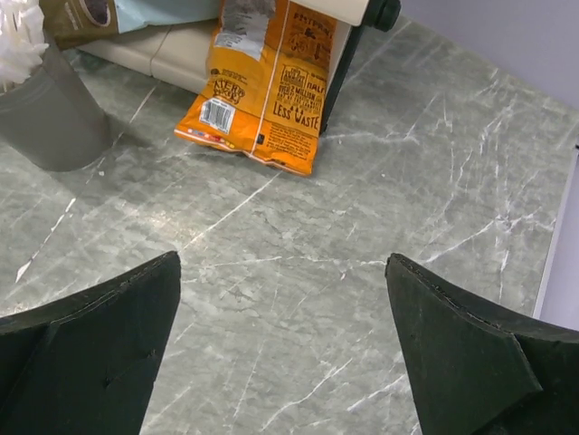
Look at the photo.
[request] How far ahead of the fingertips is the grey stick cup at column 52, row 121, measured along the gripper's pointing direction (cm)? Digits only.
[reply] 21.3
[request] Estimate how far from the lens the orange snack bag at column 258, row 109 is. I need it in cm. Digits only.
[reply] 42.7
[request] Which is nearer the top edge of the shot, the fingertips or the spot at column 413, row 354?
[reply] the fingertips
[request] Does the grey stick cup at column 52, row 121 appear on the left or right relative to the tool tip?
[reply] left
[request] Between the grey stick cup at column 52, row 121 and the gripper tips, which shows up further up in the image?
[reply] the grey stick cup at column 52, row 121
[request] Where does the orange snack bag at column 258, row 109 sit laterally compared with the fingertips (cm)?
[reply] left: 4.3
